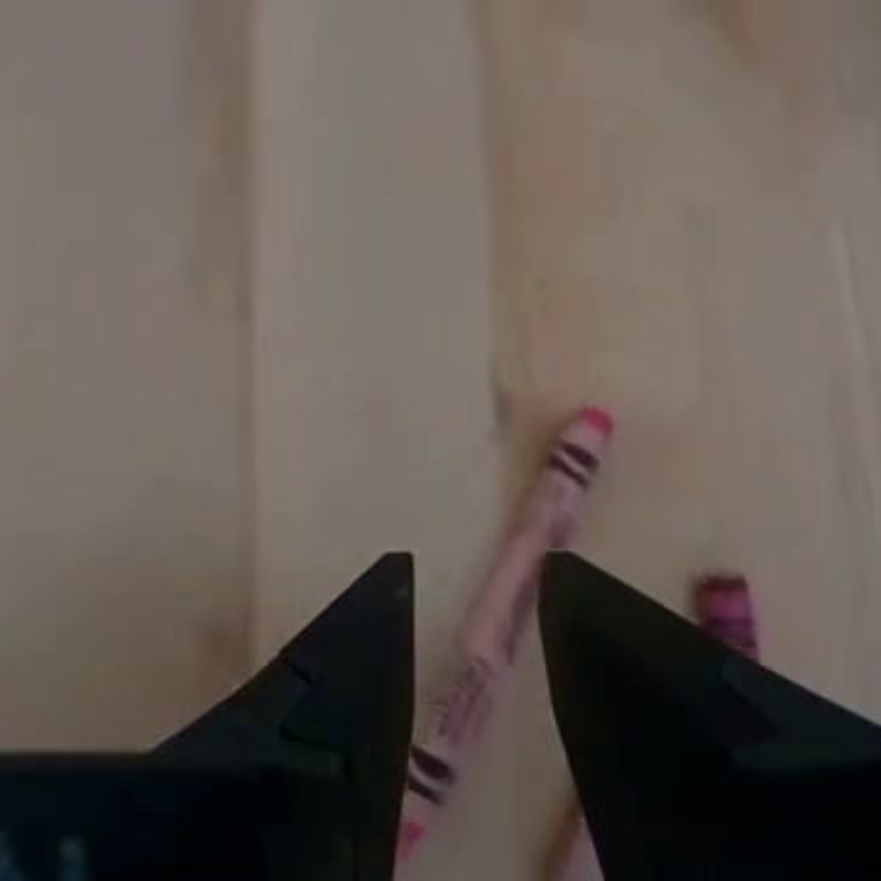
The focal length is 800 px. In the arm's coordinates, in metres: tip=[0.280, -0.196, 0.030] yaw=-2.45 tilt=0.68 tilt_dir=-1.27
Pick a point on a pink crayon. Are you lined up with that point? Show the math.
Pink crayon: pixel (515, 551)
Spot straight below the gripper: (412, 605)
Gap right in the image ≈ 0.020 m
Gap up in the image ≈ 0.010 m
Image right, in the arm's axes = (cos(yaw), sin(yaw)) = (cos(-2.45), sin(-2.45)) = (-0.770, -0.638)
Image up, in the arm's axes = (-sin(yaw), cos(yaw)) = (0.638, -0.770)
Move = gap right × image right + gap up × image up = 0.020 × (-0.770, -0.638) + 0.010 × (0.638, -0.770) = (-0.009, -0.020) m
Goal = tip + move = (0.280, -0.196) + (-0.009, -0.020) = (0.271, -0.216) m
Distance to move = √((-0.009)² + (-0.020)²) = 0.022 m
Lined up (within 0.02 m)? 0.022 ≥ 0.02, so no
